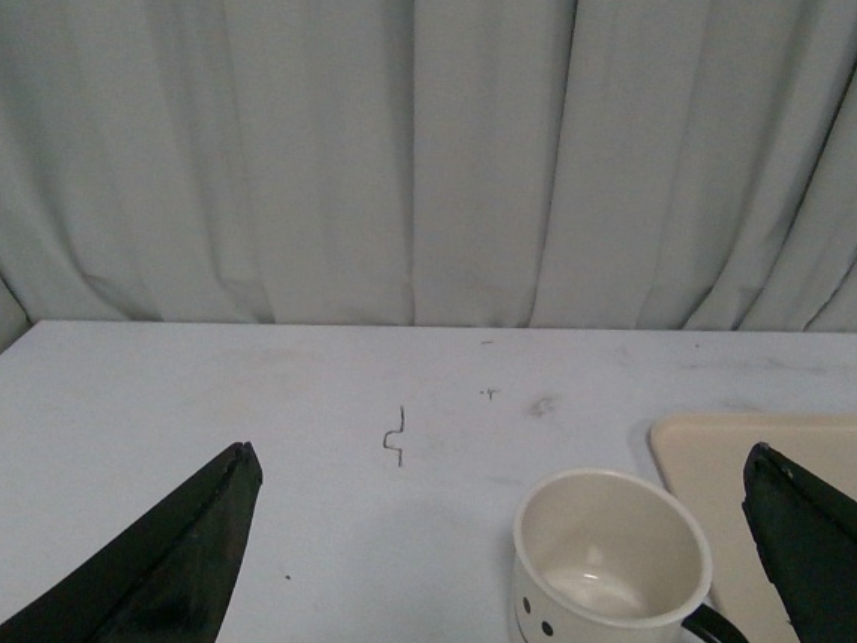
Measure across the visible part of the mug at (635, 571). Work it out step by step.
True size ≈ 9.0 cm
Endpoints: (513, 571), (710, 571)
Size in pixels = 710 - 513 = 197 px
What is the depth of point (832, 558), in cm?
8.0
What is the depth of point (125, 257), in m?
0.567
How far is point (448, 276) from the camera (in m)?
0.566
